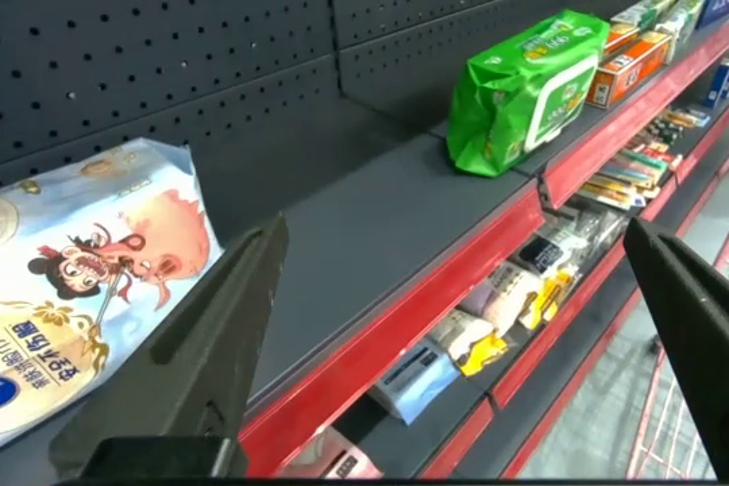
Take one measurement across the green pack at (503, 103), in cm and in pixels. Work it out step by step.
Physical size ≈ 21.0 cm
Edge pixels: (446, 144), (608, 32)
Apparent size = sqrt((608 - 446)^2 + (144 - 32)^2) = 197 px
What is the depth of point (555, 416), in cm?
112.6
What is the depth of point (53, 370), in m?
0.249
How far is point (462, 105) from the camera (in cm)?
40.5
